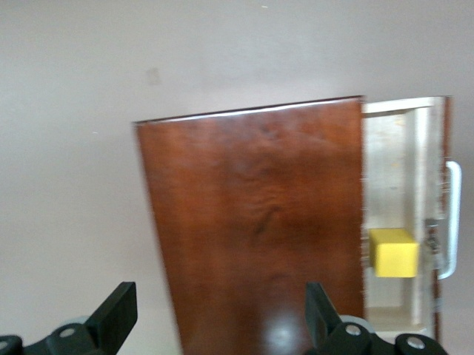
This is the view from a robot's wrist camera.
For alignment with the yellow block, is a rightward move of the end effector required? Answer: Yes
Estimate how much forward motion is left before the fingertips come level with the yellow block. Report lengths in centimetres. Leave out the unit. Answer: 19.4
